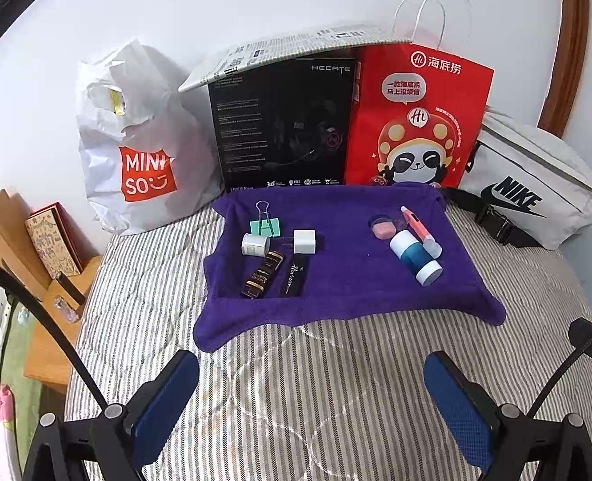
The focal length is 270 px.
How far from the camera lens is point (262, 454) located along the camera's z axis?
0.20m

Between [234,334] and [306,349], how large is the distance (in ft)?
0.27

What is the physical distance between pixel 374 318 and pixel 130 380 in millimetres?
309

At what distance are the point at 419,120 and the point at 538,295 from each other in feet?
1.14

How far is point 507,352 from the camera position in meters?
0.25

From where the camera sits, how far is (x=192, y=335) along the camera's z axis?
0.968ft

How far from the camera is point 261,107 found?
0.37 m

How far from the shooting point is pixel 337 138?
0.41 meters

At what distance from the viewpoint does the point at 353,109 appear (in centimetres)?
37.6

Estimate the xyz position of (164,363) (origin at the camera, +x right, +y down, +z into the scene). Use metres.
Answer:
(-0.156, 0.138, 0.268)

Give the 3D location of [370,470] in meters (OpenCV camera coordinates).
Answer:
(0.068, 0.214, 0.182)

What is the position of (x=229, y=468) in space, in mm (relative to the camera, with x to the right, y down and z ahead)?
(-70, 215, 188)

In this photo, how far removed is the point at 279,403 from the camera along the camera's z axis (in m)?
0.24

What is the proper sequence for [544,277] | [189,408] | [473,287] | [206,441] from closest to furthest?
[206,441]
[189,408]
[473,287]
[544,277]

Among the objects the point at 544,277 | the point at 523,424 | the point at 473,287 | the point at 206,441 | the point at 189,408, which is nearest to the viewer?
the point at 523,424

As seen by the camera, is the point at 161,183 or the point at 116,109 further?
the point at 161,183

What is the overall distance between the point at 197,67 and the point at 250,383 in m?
0.42

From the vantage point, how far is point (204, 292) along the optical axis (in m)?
0.34

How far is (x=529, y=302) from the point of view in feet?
0.99

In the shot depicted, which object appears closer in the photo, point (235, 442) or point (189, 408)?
point (235, 442)

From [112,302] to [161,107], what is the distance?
0.28 meters

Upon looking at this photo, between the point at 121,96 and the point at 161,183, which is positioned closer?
the point at 121,96

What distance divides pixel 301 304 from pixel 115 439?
24.2 centimetres
